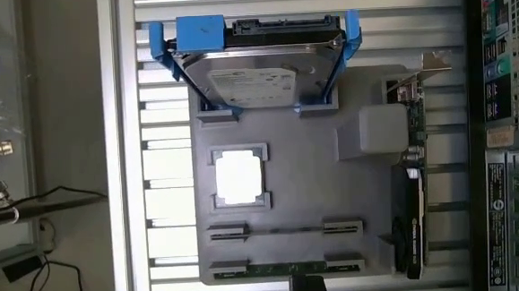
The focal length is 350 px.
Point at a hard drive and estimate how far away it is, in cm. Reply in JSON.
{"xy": [254, 76], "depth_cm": 24.0}
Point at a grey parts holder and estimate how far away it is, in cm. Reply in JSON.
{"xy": [303, 183], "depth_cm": 34.6}
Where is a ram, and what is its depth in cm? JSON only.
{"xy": [281, 267], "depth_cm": 34.5}
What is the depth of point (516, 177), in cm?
32.2
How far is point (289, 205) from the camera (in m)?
0.346
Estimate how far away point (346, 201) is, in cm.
34.6
